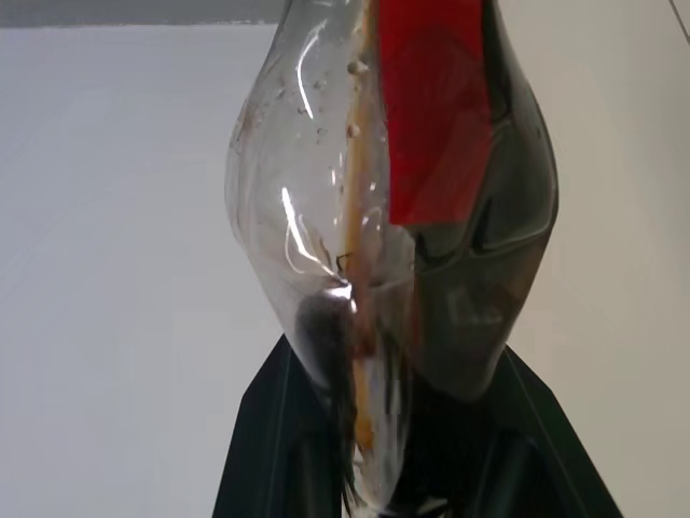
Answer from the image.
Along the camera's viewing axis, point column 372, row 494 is 0.066 m out.
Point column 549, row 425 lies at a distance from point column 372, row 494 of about 0.029 m.
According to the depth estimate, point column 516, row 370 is 0.073 m from the camera.
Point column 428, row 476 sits 0.066 m from the camera.
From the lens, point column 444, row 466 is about 0.067 m away.
